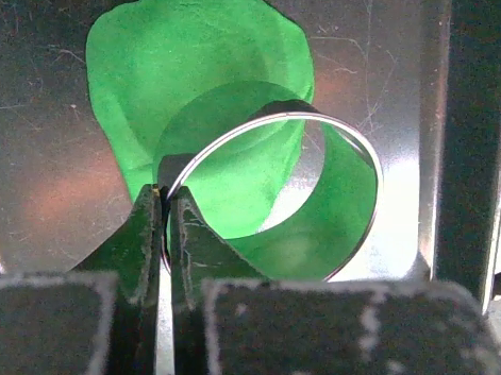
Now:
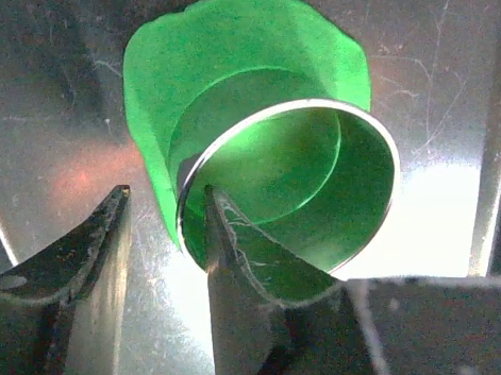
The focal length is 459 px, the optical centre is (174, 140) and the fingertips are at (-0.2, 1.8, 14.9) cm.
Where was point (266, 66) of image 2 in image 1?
[217, 49]
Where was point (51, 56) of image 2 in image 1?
[18, 47]
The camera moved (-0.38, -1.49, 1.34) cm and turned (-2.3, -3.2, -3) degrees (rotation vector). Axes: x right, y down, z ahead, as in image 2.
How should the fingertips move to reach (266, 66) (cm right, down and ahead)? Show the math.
In image 1: (217, 49)
Lens distortion: small
Without the rotation = (217, 49) rotated by (2.3, 3.2, 3) degrees = (249, 32)
Parallax in y = 32 - 66 = -34 px
Pixels from centre = 32 - 140 = -108 px
Depth = (focal length × move down - pixels from centre × move ahead) / parallax = (459 × (-1.49) - (-108) × 1.34) / (-34) = (-683.91 - (-144.72)) / (-34) = -539.19 / (-34) = 15.9 cm
Right of the camera = (x - centre x) × depth / focal length = (266 - 174) × 15.9 / 459 = 3.2 cm
Down from the camera = (y - centre y) × depth / focal length = (66 - 140) × 15.9 / 459 = -2.6 cm
Offset = (right, down, depth) - fingertips = (3.2, -2.6, 15.9) - (-0.2, 1.8, 14.9) = (3.4, -4.4, 1.0) cm
Is that point where the fingertips would close? no
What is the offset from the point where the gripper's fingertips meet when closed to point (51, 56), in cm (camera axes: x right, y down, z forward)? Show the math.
In image 1: (18, 47)
Lens distortion: small
Without the rotation = (18, 47) rotated by (2.3, 3.2, 3) degrees = (50, 22)
Parallax in y = 22 - 56 = -34 px
Pixels from centre = 22 - 140 = -118 px
Depth = (focal length × move down - pixels from centre × move ahead) / parallax = (459 × (-1.49) - (-118) × 1.34) / (-34) = (-683.91 - (-158.12)) / (-34) = -525.79 / (-34) = 15.5 cm
Right of the camera = (x - centre x) × depth / focal length = (51 - 174) × 15.5 / 459 = -4.2 cm
Down from the camera = (y - centre y) × depth / focal length = (56 - 140) × 15.5 / 459 = -2.8 cm
Offset = (right, down, depth) - fingertips = (-4.2, -2.8, 15.5) - (-0.2, 1.8, 14.9) = (-4.0, -4.6, 0.6) cm
Is that point where the fingertips would close? no
